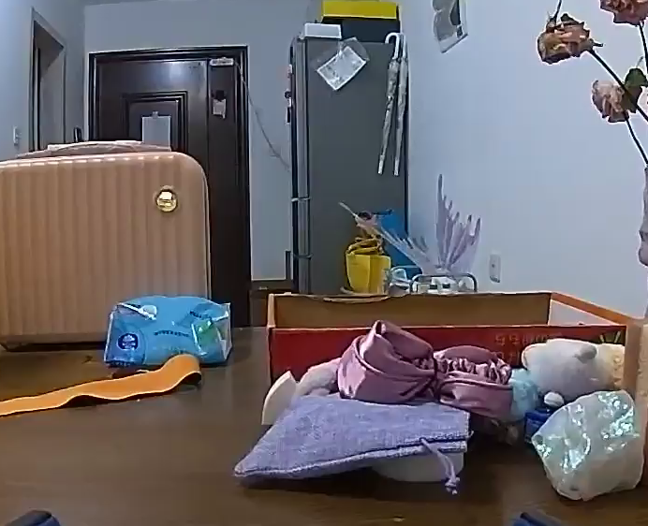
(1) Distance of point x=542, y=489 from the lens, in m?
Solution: 0.387
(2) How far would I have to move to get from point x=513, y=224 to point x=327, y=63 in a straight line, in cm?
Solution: 164.6
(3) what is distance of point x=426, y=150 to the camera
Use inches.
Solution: 123.8
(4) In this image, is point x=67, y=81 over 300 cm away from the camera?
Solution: Yep.
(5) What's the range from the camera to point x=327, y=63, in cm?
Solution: 342.8
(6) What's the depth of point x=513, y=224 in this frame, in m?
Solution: 2.161
